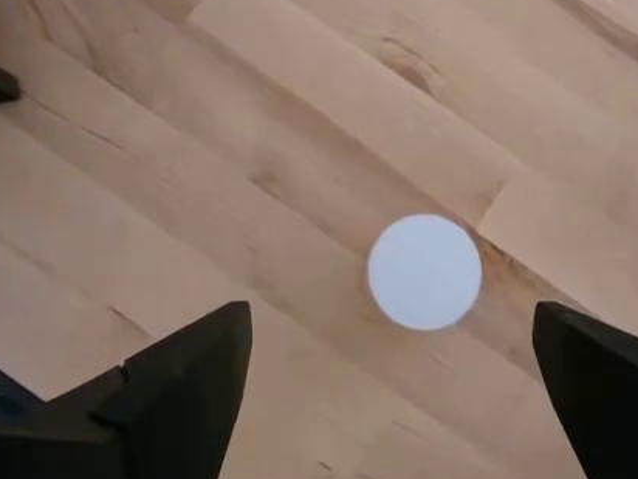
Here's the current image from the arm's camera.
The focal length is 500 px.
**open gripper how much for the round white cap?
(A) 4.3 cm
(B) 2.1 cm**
(A)

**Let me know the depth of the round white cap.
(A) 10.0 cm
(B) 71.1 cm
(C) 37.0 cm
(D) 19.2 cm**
(D)

